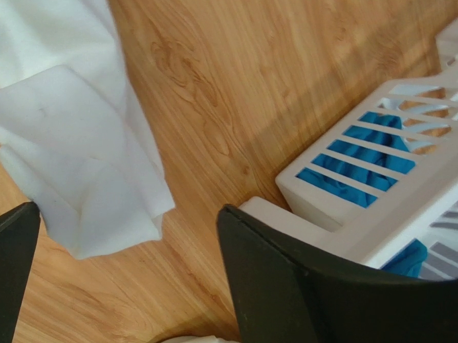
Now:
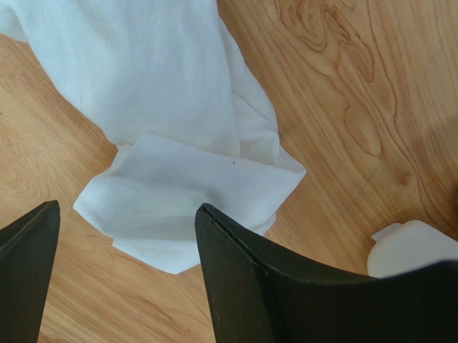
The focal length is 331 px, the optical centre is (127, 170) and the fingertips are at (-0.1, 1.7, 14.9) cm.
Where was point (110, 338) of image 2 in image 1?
[47, 329]
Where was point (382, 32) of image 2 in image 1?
[217, 75]
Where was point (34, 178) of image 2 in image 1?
out of view
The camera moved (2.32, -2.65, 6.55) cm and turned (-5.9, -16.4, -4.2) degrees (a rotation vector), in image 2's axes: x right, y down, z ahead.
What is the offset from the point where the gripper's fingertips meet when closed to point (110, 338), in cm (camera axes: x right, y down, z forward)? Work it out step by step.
In image 1: (47, 329)
Lens distortion: small
With the camera's turn undone = (47, 329) rotated by (5.9, 16.4, 4.2) degrees = (135, 282)
Disparity in y = 282 - 338 = -56 px
Pixels from centre = 282 - 170 = 112 px
Depth = (focal length × move down - pixels from centre × move ahead) / disparity = (331 × (-2.65) - 112 × 6.55) / (-56) = (-877.15 - 733.6) / (-56) = -1610.75 / (-56) = 28.8 cm
Right of the camera = (x - centre x) × depth / focal length = (110 - 127) × 28.8 / 331 = -1.5 cm
Down from the camera = (y - centre y) × depth / focal length = (338 - 170) × 28.8 / 331 = 14.6 cm
From the fingertips = (right, down, depth) - fingertips = (-1.5, 14.6, 28.8) - (-0.1, 1.7, 14.9) = (-1.4, 12.9, 13.9) cm
Would the fingertips close on that exact spot? no
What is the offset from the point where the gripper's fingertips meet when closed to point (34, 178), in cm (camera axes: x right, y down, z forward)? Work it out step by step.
In image 1: out of view, so can't triangulate
Depth ≈ 21.6 cm
Right of the camera = (x - centre x) × depth / focal length = (34 - 127) × 21.6 / 331 = -6.1 cm
Down from the camera = (y - centre y) × depth / focal length = (178 - 170) × 21.6 / 331 = 0.5 cm
From the fingertips = (right, down, depth) - fingertips = (-6.1, 0.5, 21.6) - (-0.1, 1.7, 14.9) = (-6.0, -1.2, 6.7) cm
Would the fingertips close on that exact spot? no
